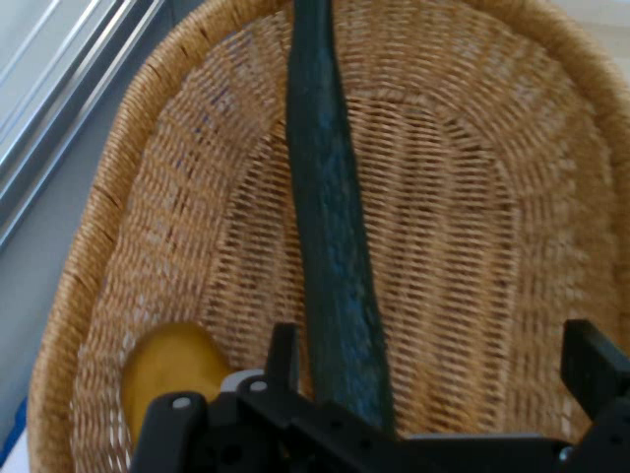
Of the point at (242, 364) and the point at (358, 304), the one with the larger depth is the point at (242, 364).
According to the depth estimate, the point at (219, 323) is 335 mm from the camera.
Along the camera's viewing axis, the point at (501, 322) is 317 mm out.
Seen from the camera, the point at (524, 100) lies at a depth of 335 mm.
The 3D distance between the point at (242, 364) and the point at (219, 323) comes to 27 mm.
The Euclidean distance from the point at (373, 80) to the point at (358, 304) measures 163 mm.
